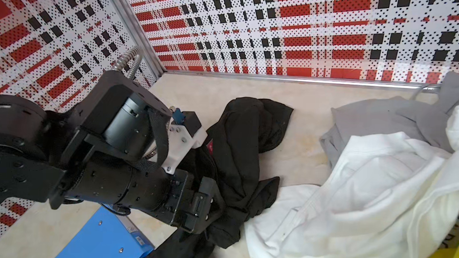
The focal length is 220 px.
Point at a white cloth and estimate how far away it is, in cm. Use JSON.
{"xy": [376, 218], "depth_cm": 20.4}
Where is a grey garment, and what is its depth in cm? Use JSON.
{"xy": [370, 116], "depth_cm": 40.7}
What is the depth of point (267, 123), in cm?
42.0
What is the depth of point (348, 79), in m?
0.537
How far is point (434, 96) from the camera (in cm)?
41.0
